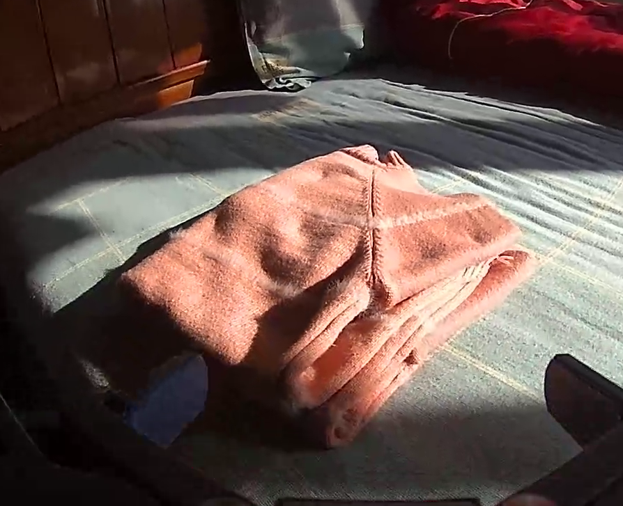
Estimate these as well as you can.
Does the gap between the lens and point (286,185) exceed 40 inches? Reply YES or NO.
NO.
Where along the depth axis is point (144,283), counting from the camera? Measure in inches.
15.5
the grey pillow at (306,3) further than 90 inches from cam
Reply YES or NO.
NO.
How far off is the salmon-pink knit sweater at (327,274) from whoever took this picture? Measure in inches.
14.7
